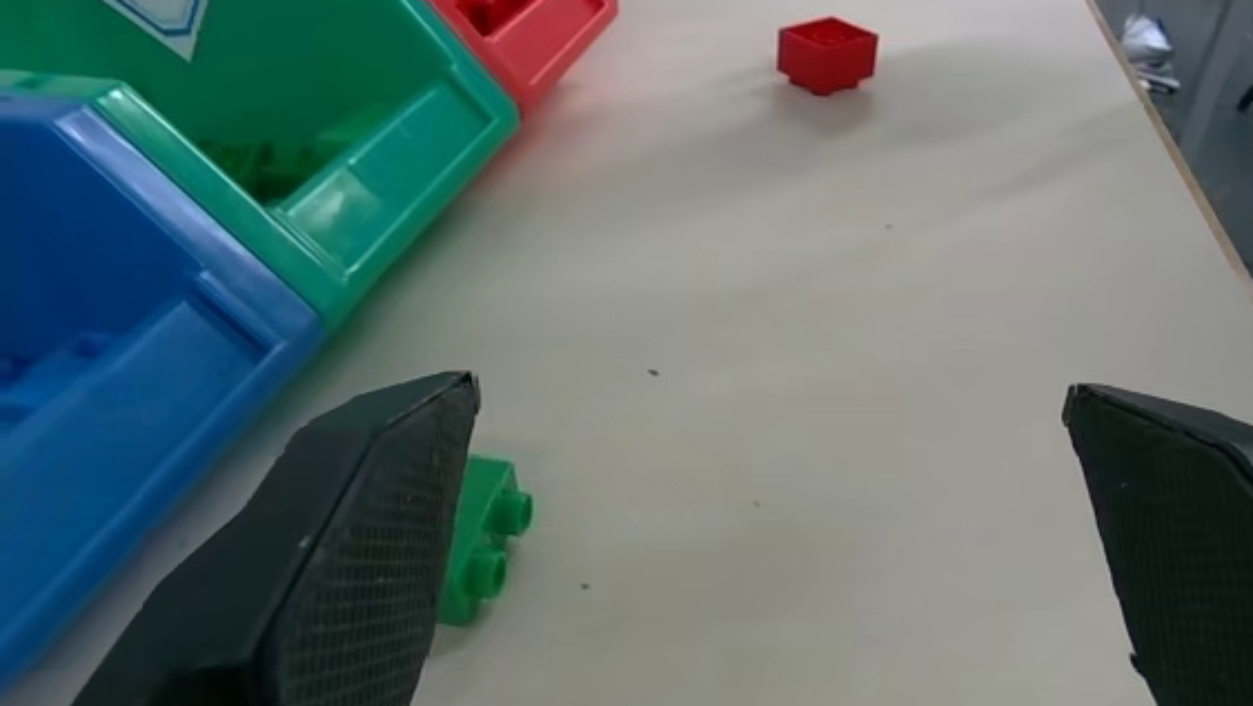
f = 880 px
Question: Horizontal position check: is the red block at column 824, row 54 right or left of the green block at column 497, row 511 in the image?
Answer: right

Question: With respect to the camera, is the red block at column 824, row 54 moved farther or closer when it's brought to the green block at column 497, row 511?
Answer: closer

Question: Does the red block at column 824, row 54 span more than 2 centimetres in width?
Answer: Yes

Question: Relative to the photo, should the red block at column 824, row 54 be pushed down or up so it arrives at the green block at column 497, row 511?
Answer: down

